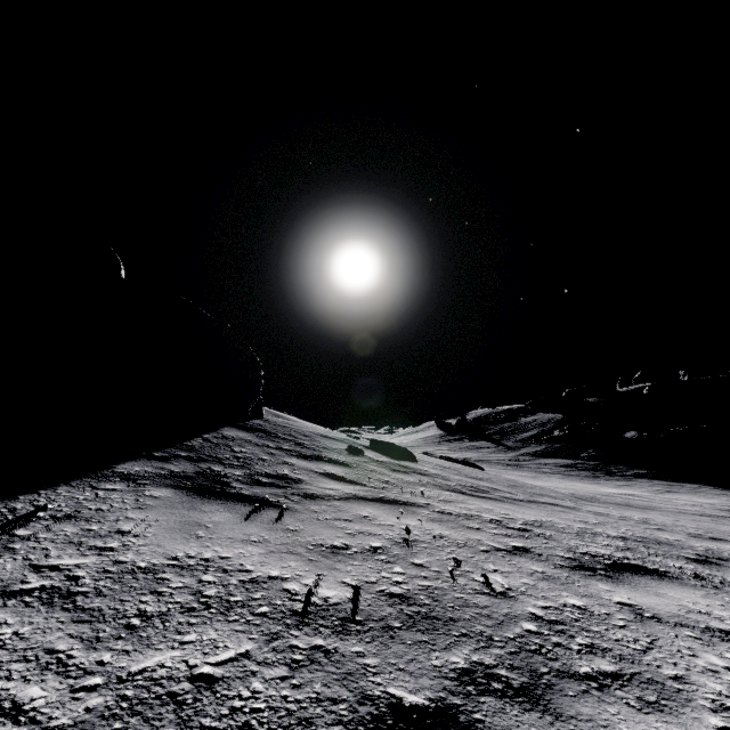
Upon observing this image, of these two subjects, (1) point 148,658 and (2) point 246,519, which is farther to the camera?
(2) point 246,519

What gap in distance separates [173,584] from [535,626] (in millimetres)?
1742

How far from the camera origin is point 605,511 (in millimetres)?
6926

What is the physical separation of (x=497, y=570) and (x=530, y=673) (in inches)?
42.1

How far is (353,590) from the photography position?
1.90 meters

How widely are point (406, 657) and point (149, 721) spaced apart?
866 mm

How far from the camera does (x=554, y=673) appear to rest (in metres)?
1.42

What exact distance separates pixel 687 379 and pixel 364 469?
62.4 m

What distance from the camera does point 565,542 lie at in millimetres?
3498

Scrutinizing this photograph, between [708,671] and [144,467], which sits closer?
[708,671]

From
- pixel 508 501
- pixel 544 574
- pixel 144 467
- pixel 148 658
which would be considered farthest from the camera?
pixel 508 501

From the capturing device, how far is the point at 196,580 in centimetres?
179

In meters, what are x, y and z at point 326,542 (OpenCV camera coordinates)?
(-0.27, 1.24, 2.55)

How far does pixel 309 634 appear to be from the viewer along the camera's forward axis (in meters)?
1.47

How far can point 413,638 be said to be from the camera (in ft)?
5.05

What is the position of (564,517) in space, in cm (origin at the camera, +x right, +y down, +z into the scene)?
(278, 213, 511)

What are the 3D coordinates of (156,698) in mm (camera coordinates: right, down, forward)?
(-608, 975, 1066)

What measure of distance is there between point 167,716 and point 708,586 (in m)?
3.69

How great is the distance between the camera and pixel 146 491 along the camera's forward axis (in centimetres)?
326

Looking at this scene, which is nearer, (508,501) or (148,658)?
(148,658)

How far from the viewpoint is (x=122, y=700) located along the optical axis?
3.43ft

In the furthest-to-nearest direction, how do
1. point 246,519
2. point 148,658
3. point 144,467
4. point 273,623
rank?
point 144,467 → point 246,519 → point 273,623 → point 148,658

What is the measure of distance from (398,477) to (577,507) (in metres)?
3.63
